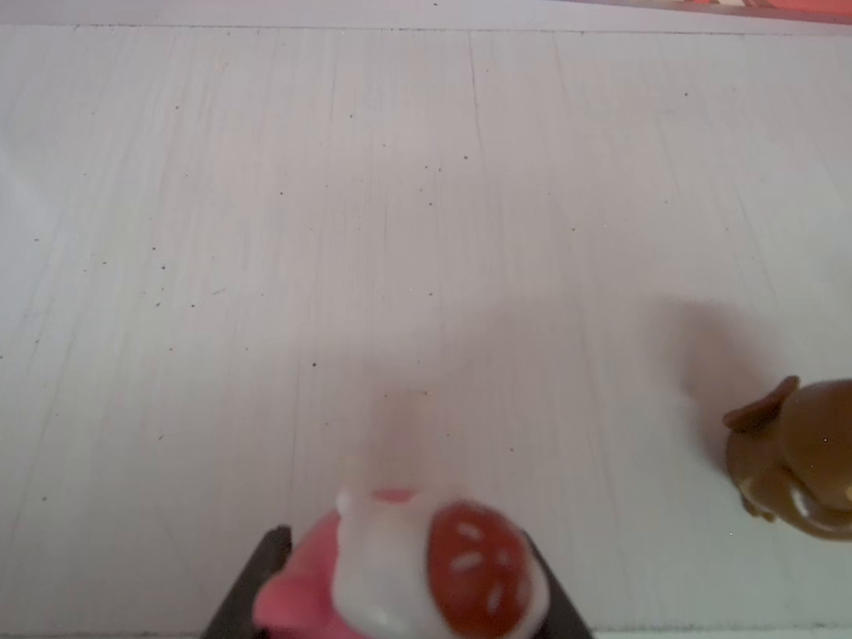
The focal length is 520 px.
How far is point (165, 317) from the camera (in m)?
0.156
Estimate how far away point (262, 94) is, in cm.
19.8
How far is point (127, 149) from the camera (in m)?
0.185
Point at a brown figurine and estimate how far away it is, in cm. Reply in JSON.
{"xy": [844, 452], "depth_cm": 10.6}
